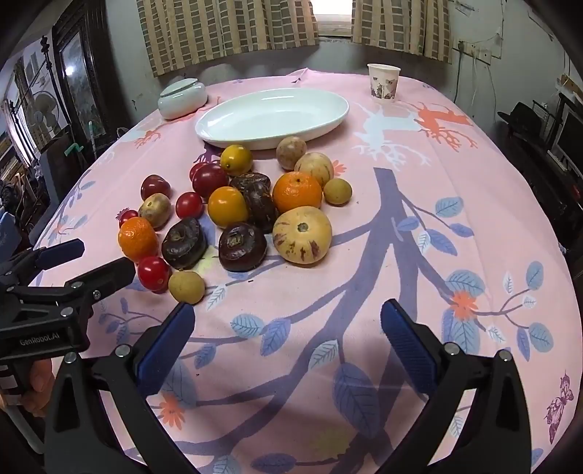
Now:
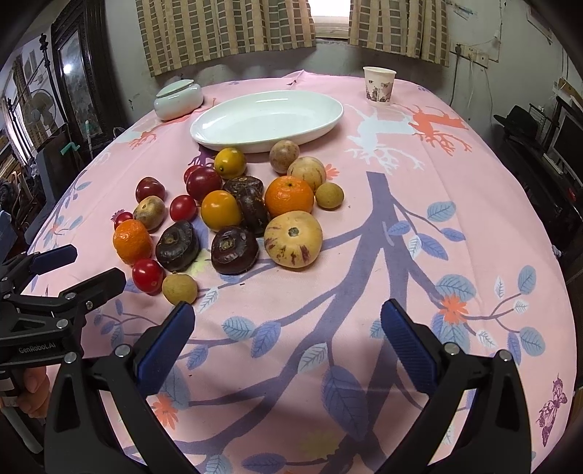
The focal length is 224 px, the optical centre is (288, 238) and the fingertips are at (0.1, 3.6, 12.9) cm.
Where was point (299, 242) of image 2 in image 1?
[308, 237]
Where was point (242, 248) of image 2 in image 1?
[250, 245]
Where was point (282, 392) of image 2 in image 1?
[293, 390]
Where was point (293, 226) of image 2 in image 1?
[303, 222]
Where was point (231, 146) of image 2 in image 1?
[238, 143]
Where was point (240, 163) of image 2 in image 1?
[247, 159]
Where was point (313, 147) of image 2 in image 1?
[319, 143]
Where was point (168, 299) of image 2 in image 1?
[175, 297]
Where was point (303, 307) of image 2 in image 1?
[313, 304]
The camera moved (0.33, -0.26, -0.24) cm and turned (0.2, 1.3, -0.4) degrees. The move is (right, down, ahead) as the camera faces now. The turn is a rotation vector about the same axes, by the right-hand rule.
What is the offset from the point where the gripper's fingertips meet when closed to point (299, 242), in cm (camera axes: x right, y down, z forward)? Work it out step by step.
Same point in image 1: (308, 237)
Lens distortion: small
With the camera's turn undone = (308, 237) rotated by (-0.2, -1.3, 0.4) degrees = (303, 238)
Shift in x = 303 - 299 = 4 px, too small to triangulate
Estimated depth ≈ 16.3 cm
Right of the camera = (x - centre x) × depth / focal length = (299 - 288) × 16.3 / 224 = 0.8 cm
Down from the camera = (y - centre y) × depth / focal length = (242 - 238) × 16.3 / 224 = 0.3 cm
From the fingertips = (right, down, depth) - fingertips = (0.8, 0.3, 16.3) - (0.1, 3.6, 12.9) = (0.7, -3.3, 3.4) cm
Between the fingers? no
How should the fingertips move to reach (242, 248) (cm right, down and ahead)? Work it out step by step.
Same point in image 1: (250, 245)
Lens distortion: small
With the camera's turn undone = (250, 245) rotated by (-0.2, -1.3, 0.4) degrees = (245, 246)
Shift in x = 245 - 242 = 3 px, too small to triangulate
Estimated depth ≈ 17.4 cm
Right of the camera = (x - centre x) × depth / focal length = (242 - 288) × 17.4 / 224 = -3.6 cm
Down from the camera = (y - centre y) × depth / focal length = (248 - 238) × 17.4 / 224 = 0.8 cm
From the fingertips = (right, down, depth) - fingertips = (-3.6, 0.8, 17.4) - (0.1, 3.6, 12.9) = (-3.7, -2.8, 4.5) cm
Between the fingers? no
